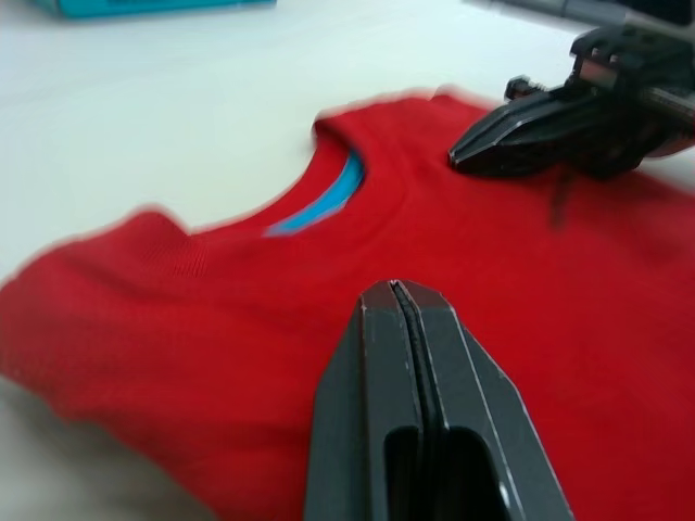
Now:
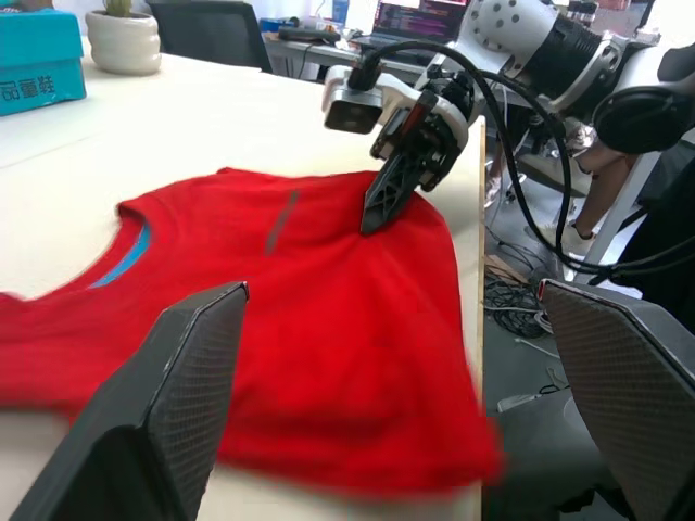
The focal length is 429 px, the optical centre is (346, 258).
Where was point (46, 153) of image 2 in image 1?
[231, 55]
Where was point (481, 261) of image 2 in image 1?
out of view
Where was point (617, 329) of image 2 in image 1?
on the gripper
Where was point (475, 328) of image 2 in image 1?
out of view
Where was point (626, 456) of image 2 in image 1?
on the gripper
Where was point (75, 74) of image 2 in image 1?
out of view
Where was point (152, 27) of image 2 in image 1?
out of view
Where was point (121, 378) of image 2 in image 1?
on the gripper
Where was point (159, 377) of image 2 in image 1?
on the gripper
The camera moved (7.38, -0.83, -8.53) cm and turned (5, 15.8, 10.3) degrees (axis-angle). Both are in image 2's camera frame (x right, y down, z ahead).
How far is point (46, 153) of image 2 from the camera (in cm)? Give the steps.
Match in image 1: (231, 55)
Lens distortion: small
Without the rotation = (231, 55) rotated by (-5, -15.8, -10.3) degrees = (61, 112)
Disparity in y = 112 − 153 = -41 px
Pixels from centre = 112 − 258 = -146 px
Depth = (focal length × move down − pixels from centre × move ahead) / disparity = (429 × (-0.83) − (-146) × (-8.53)) / (-41) = (-356.07 − 1245.38) / (-41) = -1601.45 / (-41) = 39.1 cm
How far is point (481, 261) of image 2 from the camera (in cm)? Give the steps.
Match in image 1: out of view, so can't triangulate
Depth by eye ≈ 32.1 cm
